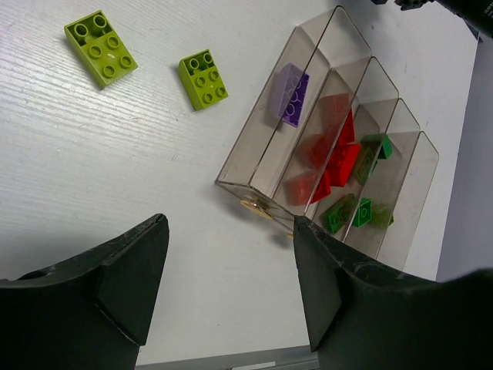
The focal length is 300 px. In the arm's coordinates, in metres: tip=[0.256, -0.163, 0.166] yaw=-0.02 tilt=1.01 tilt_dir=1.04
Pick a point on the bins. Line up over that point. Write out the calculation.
Bins: at (254, 150)
Spot straight below the gripper: (131, 199)
Error right in the image ≈ 0.110 m
Error up in the image ≈ 0.045 m
Image right, in the arm's axes = (cos(yaw), sin(yaw)) = (cos(-0.02), sin(-0.02)) = (1.000, -0.020)
Image up, in the arm's axes = (-sin(yaw), cos(yaw)) = (0.020, 1.000)
Move = error right · image right + error up · image up = 0.110 · (1.000, -0.020) + 0.045 · (0.020, 1.000) = (0.111, 0.043) m
Target = tip + move = (0.256, -0.163) + (0.111, 0.043) = (0.367, -0.120) m
Distance to move = √(0.111² + 0.043²) = 0.119 m
Lined up before moving (within 0.02 m)? 0.119 ≥ 0.02, so no
